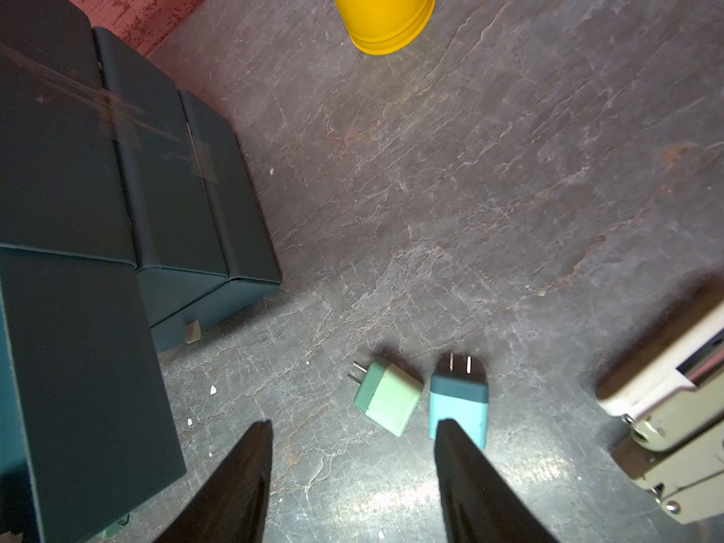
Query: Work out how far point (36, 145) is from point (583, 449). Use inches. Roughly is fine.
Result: ~15 in
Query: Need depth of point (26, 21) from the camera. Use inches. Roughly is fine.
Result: ~7 in
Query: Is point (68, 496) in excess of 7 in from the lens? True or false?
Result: False
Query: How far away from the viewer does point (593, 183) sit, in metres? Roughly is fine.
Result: ~0.24 m
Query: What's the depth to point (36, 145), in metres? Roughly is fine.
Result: ~0.15 m
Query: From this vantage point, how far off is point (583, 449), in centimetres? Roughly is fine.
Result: ~22 cm
